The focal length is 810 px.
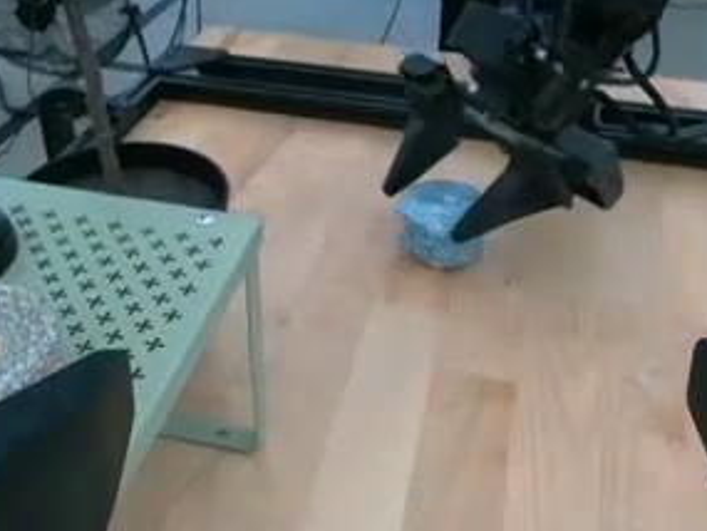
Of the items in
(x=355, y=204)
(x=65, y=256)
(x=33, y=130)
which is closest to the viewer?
(x=65, y=256)

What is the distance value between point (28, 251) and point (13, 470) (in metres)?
0.274

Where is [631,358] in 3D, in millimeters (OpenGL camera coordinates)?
(167, -55, -489)

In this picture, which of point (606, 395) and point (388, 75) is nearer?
point (606, 395)

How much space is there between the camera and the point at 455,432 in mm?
441

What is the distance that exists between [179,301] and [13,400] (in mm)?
222

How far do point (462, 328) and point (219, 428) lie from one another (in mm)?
165

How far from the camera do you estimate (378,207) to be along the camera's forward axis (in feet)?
2.009

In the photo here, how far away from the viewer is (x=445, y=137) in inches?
22.60

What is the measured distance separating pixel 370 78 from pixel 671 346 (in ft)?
1.275

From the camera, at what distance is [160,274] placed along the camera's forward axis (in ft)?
1.052

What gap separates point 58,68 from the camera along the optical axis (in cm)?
259.9

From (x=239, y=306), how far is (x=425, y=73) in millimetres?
206

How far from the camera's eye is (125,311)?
0.992 feet

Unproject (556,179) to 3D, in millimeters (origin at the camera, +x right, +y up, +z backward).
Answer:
(127, 54, -504)

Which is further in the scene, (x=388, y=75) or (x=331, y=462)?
(x=388, y=75)

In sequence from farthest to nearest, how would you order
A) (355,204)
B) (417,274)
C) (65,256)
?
(355,204)
(417,274)
(65,256)

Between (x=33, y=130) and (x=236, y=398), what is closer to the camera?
(x=236, y=398)

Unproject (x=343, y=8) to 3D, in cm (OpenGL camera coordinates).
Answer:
(-3.8, 95.1, -293.5)

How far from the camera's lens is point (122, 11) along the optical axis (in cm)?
271.4

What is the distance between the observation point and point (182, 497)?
1.316 feet

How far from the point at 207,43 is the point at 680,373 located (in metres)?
0.584

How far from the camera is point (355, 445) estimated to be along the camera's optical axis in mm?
431
